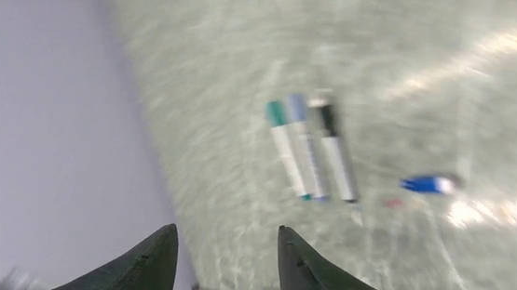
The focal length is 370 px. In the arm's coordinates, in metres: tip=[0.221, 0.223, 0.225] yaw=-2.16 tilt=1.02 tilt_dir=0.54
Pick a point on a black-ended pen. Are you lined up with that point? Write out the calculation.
Black-ended pen: pixel (334, 146)
Spot straight below the gripper: (489, 134)
Offset right in the image ≈ -0.129 m
Offset up in the image ≈ -0.049 m
Image right, in the arm's axes = (cos(yaw), sin(yaw)) = (cos(-2.16), sin(-2.16)) = (-0.556, -0.831)
Image up, in the arm's axes = (-sin(yaw), cos(yaw)) = (0.831, -0.556)
Move = offset right × image right + offset up × image up = -0.129 × (-0.556, -0.831) + (-0.049) × (0.831, -0.556) = (0.031, 0.134) m
New position = tip + move = (0.221, 0.223) + (0.031, 0.134) = (0.252, 0.357) m
Length of the move = √(0.031² + 0.134²) = 0.138 m
Lined up (within 0.02 m)? 0.138 ≥ 0.02, so no
